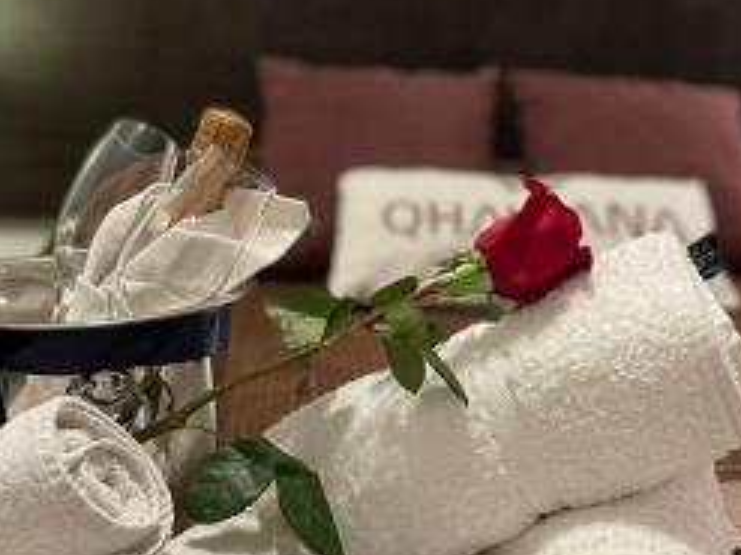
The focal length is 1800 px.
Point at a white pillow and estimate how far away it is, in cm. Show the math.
Pixel: (478, 199)
Opposite edges: (337, 226), (712, 208)
Size in the image = √((712 - 337)² + (226 - 208)²) = 375 px
True size ≈ 42.0 cm
Distance from the camera = focal length × true size / size in the image = 1800 × 42.0 / 375 = 201.6 cm
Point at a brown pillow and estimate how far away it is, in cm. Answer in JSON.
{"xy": [655, 145], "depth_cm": 220.9}
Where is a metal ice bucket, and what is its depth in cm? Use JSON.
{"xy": [1, 364], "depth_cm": 114.4}
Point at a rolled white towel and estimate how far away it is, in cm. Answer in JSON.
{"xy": [394, 514], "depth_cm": 119.5}
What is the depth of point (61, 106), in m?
2.387
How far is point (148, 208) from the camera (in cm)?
120.0
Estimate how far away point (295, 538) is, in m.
1.184
